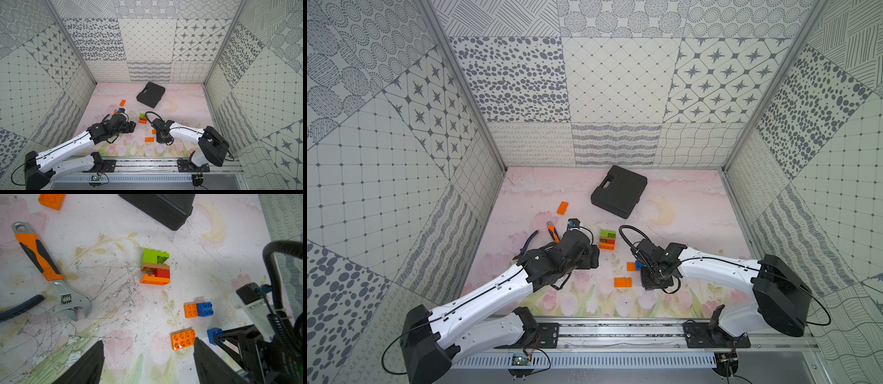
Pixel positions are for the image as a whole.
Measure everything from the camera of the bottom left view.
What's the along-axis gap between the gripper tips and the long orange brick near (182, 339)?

Roughly 109 millimetres ahead of the tips.

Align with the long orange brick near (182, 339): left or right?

I'd say right.

